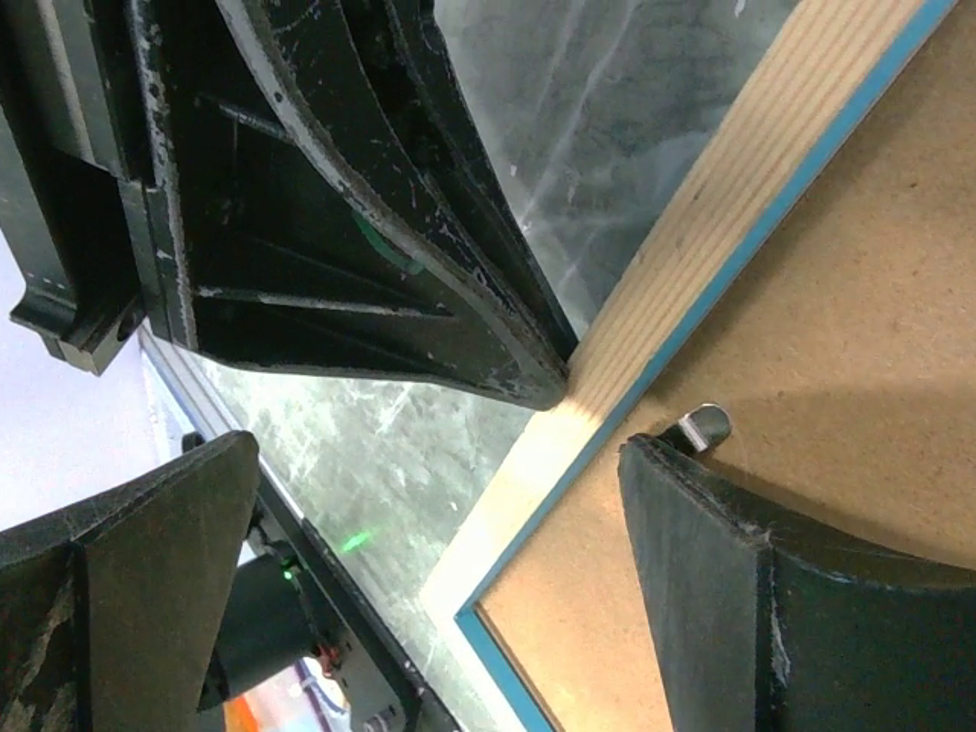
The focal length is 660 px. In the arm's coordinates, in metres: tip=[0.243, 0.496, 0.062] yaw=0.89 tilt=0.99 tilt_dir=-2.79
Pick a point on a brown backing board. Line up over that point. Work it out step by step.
Brown backing board: pixel (891, 351)
Where the gripper would land: (556, 399)
Error right in the image ≈ 0.070 m
Error up in the image ≈ 0.037 m
Image right, in the arm's axes = (cos(yaw), sin(yaw)) = (cos(0.89), sin(0.89)) = (0.629, 0.777)
Image up, in the arm's axes = (-sin(yaw), cos(yaw)) = (-0.777, 0.629)
Move = error right × image right + error up × image up = 0.070 × (0.629, 0.777) + 0.037 × (-0.777, 0.629) = (0.015, 0.078) m
Target = tip + move = (0.243, 0.496) + (0.015, 0.078) = (0.258, 0.574) m
Distance to move = √(0.015² + 0.078²) = 0.079 m
Already lined up (within 0.02 m)? 0.079 ≥ 0.02, so no
